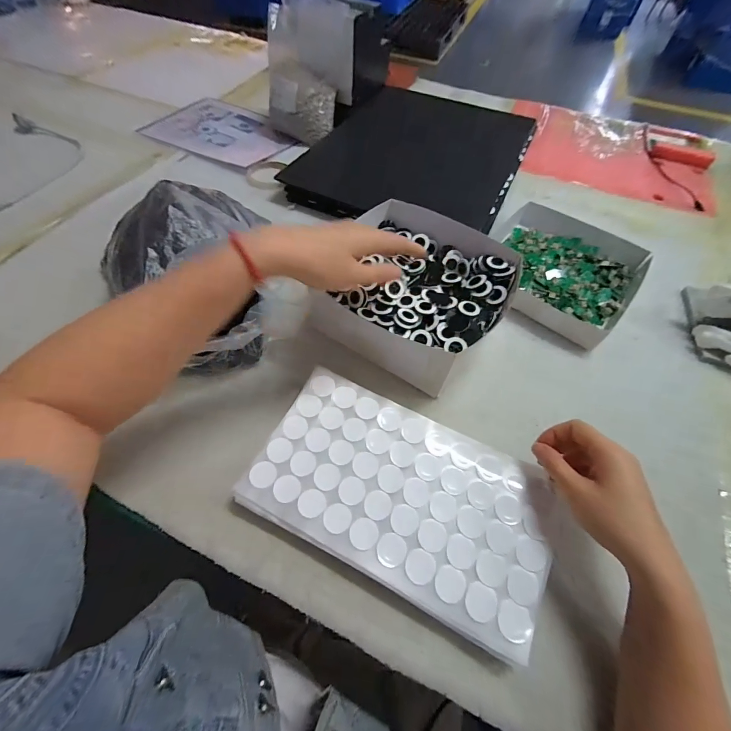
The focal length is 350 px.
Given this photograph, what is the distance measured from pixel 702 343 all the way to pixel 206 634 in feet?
2.23

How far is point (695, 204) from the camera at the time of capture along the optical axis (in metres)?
0.67

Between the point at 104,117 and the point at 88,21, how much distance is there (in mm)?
537

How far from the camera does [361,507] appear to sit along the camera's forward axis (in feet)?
1.12

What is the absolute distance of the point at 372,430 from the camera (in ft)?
1.26

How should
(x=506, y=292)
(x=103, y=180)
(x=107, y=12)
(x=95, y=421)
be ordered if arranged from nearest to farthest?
(x=95, y=421) → (x=506, y=292) → (x=103, y=180) → (x=107, y=12)

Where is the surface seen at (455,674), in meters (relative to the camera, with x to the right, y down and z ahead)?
(0.076, 0.263, 0.296)

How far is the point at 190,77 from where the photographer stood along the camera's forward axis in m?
0.94

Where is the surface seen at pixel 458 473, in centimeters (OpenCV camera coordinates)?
(9.7, 11.2, 36.1)

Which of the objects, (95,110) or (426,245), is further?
(95,110)

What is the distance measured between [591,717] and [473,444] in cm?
22.6

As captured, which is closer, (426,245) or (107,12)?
(426,245)

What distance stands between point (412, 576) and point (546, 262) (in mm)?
492

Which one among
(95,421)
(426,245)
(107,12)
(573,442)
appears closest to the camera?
(95,421)

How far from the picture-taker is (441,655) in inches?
11.92

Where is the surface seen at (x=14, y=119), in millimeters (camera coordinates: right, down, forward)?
(-706, -495, 700)

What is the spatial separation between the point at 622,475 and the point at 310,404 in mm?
299

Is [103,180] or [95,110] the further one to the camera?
[95,110]

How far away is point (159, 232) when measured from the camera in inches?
15.91

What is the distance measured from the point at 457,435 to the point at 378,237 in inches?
8.75

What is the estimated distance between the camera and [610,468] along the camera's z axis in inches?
11.60

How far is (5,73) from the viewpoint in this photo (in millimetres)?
788

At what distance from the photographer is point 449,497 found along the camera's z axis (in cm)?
34.9
